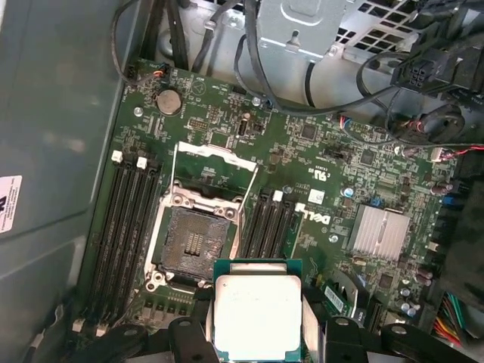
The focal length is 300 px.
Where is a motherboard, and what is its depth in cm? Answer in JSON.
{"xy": [214, 175], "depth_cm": 26.8}
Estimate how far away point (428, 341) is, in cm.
9.5
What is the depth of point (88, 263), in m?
0.267
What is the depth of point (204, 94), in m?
0.262
